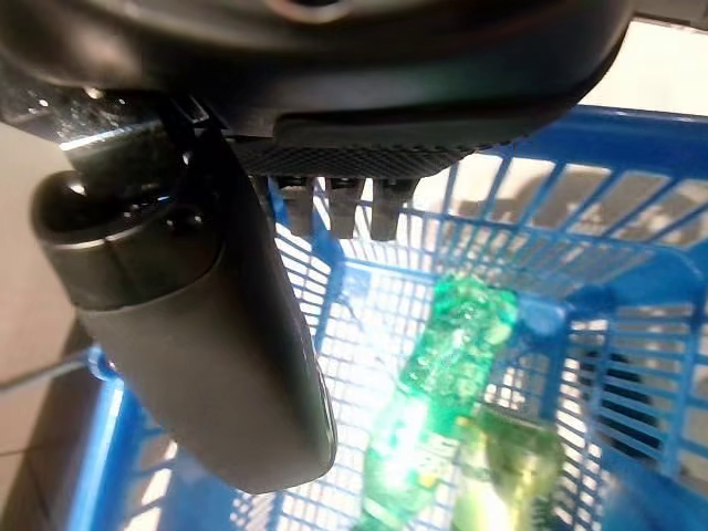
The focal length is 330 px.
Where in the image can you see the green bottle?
(443, 387)

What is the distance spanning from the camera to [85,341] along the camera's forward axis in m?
0.470

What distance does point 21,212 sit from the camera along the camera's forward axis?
0.414 m

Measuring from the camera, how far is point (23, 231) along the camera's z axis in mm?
418
